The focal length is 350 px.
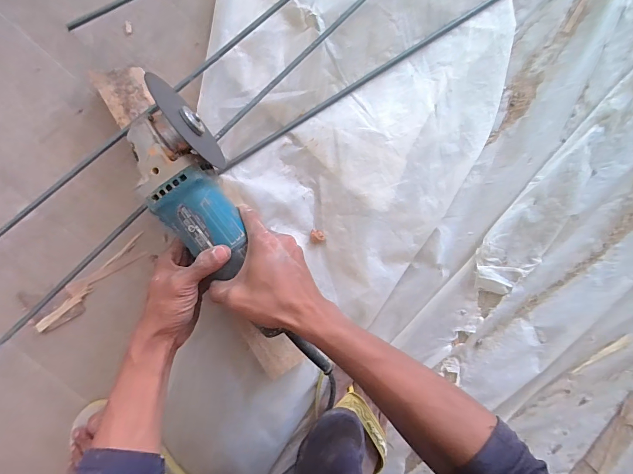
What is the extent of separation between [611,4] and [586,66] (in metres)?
0.08

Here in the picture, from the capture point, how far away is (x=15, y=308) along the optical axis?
42.4 centimetres

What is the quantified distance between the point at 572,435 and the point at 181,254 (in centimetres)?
57.9

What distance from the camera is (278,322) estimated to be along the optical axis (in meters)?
0.30

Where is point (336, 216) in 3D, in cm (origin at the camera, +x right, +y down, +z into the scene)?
(2.6, -2.6, 44.0)

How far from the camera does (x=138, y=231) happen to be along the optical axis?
432mm

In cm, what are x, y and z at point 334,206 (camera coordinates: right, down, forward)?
(2.3, -3.9, 44.0)

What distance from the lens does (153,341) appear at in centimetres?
31.8

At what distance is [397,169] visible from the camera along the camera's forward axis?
435 mm

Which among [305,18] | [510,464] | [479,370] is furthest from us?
[479,370]

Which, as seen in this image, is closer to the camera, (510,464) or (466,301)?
(510,464)

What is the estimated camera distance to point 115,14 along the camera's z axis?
1.388 feet

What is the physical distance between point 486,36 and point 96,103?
50.2 centimetres

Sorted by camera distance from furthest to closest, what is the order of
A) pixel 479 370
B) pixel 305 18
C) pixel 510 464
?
pixel 479 370
pixel 305 18
pixel 510 464

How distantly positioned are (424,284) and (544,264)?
0.17 metres

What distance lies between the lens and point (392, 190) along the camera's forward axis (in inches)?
17.14

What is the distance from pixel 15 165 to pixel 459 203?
558mm

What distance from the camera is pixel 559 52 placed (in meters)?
0.47

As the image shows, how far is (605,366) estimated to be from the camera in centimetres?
48.3

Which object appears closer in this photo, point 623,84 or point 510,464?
point 510,464

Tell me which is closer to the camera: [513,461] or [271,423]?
[513,461]

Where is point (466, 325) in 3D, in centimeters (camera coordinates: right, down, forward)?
(20.2, 11.9, 46.5)

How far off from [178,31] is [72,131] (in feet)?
0.59
